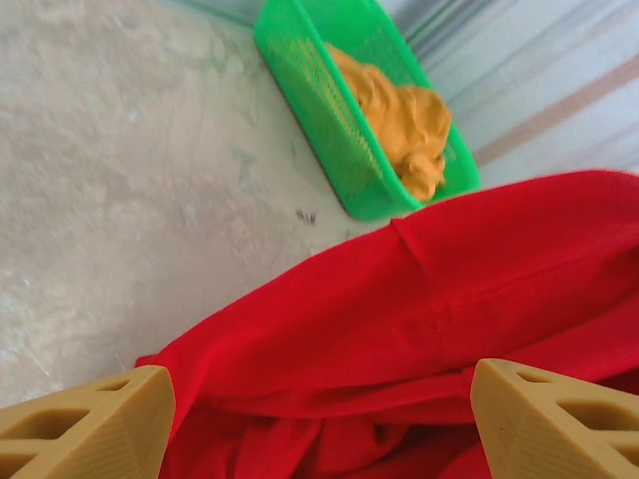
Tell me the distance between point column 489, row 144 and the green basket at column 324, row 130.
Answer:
35.6 centimeters.
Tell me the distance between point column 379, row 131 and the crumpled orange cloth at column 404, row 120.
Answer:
4.4 centimeters.
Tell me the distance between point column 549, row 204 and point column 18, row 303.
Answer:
29.1 centimeters.
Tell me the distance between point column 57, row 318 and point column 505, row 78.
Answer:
69.7 centimeters.
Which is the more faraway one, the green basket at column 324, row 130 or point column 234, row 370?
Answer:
The green basket at column 324, row 130.
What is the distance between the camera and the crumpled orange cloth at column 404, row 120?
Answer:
54.2 centimeters.
